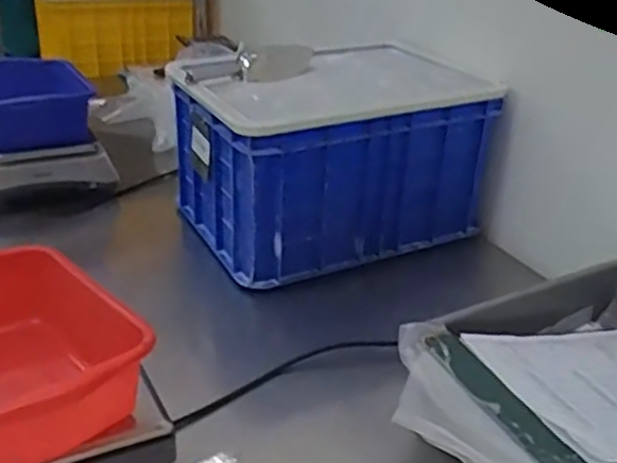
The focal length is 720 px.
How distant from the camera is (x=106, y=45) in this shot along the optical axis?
83.46 inches

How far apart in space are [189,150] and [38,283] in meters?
0.41

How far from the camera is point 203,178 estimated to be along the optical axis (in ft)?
3.84

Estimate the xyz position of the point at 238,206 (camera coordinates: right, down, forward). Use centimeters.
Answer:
(-10.5, -3.8, 107.8)

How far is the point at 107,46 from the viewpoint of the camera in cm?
212.1

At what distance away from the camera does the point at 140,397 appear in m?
0.73

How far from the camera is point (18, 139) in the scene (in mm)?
1241

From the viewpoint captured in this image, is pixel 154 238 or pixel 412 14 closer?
pixel 154 238

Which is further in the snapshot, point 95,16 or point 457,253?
point 95,16

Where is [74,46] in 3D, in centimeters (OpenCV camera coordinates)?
(-68.0, -54.0, 209.3)

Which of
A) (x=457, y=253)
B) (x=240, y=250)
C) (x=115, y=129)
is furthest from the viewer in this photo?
(x=115, y=129)

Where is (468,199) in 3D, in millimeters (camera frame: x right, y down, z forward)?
(280, -57, 1246)

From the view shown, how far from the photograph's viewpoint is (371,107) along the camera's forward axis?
1074mm

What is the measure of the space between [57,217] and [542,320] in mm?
865

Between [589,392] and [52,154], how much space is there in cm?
96.6

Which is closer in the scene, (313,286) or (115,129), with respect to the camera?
(313,286)

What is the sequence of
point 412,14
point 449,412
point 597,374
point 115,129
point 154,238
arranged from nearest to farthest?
point 449,412 → point 597,374 → point 154,238 → point 115,129 → point 412,14

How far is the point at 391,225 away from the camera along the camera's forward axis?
1.17 metres

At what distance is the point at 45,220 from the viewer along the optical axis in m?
1.30

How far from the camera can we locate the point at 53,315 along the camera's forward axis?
88.2 cm

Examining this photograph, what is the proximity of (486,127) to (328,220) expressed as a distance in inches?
12.31

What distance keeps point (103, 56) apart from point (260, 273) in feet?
4.24

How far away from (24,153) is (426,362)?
0.84 meters
